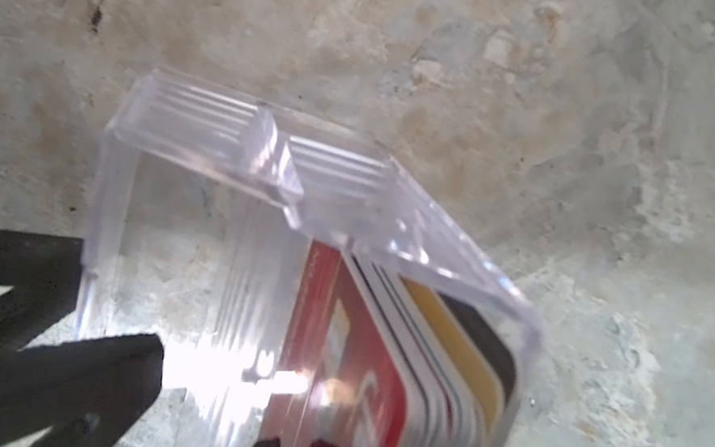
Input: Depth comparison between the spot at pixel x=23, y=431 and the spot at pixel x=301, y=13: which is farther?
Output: spot at pixel x=301, y=13
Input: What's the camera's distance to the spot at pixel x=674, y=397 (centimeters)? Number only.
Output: 13.9
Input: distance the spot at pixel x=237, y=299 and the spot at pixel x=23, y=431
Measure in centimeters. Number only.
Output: 6.0
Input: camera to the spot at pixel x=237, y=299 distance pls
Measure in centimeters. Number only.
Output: 14.0
